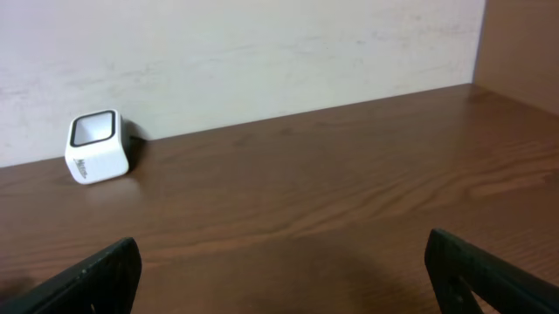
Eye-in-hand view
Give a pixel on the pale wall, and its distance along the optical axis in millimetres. (261, 52), 530 millimeters
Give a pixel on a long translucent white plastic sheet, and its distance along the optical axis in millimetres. not in this picture
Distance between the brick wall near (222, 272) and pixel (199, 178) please not in view
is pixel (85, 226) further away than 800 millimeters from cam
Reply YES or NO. NO
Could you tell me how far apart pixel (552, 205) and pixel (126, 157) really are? 577 millimeters
